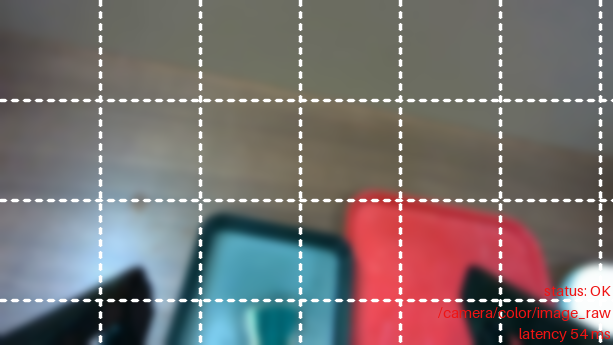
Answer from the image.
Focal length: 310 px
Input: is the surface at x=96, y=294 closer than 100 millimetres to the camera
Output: Yes.
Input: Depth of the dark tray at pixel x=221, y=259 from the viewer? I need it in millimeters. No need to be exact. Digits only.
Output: 386
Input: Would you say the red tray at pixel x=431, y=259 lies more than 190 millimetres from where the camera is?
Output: Yes.
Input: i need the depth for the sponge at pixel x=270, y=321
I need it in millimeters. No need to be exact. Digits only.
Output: 333
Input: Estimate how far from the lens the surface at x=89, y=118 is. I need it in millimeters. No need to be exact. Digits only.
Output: 457
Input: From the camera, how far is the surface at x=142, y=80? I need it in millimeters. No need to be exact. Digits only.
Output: 510
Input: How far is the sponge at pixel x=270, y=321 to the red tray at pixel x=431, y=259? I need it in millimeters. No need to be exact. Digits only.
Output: 240
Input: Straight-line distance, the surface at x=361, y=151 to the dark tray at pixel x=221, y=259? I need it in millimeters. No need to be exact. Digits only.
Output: 274
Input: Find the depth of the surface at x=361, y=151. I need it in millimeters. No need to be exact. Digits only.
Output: 514
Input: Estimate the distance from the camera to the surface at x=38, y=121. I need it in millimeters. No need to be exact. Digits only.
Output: 441
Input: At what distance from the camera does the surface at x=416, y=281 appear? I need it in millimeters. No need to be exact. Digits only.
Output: 415
